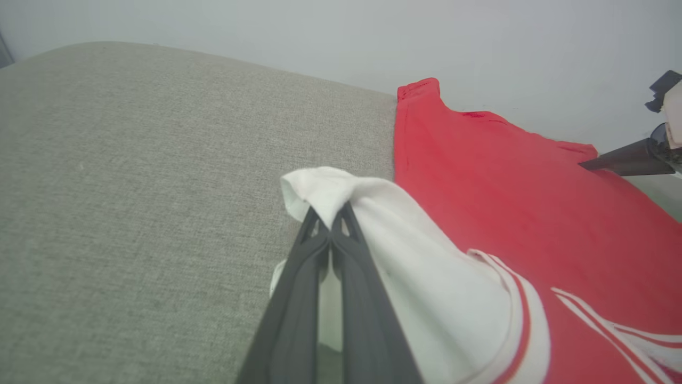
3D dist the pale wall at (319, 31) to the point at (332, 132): 12.7 in.
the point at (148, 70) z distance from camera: 10.4 in.
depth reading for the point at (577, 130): 23.0 in.
